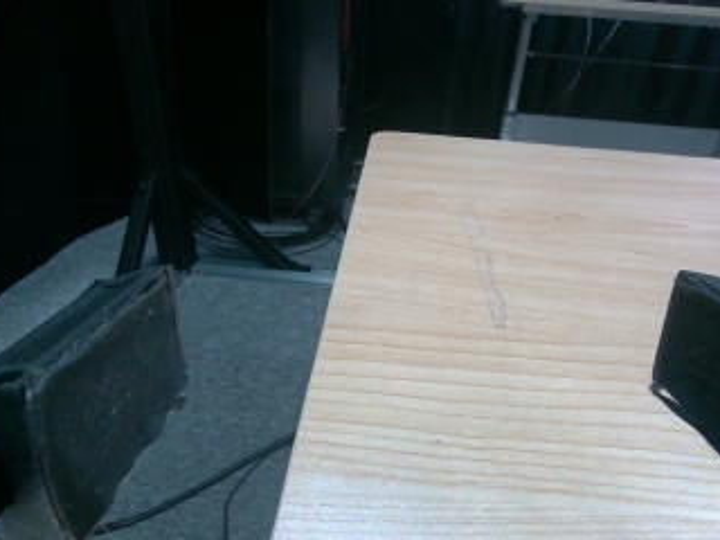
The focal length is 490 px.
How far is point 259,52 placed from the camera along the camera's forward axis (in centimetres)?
131.2

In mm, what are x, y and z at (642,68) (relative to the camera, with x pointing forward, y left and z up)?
(1466, -868, 619)

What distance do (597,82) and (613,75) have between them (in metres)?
0.048

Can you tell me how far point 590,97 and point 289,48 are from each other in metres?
0.945

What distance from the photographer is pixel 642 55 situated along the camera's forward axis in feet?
4.760

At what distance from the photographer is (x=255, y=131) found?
1.409m

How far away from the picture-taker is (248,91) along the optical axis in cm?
135.9

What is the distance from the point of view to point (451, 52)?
153.6cm

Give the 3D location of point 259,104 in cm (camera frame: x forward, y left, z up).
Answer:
(137.3, 27.9, 46.2)

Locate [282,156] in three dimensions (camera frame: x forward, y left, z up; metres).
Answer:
(1.445, 0.227, 0.334)

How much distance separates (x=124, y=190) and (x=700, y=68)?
175.3cm

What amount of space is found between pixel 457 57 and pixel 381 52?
0.799 ft

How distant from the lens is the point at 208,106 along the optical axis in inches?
54.56

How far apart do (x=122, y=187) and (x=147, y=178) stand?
1.452 ft

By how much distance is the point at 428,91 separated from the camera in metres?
1.592

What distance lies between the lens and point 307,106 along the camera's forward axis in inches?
54.08

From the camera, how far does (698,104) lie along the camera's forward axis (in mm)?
1495

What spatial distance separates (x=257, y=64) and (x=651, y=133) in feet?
3.616
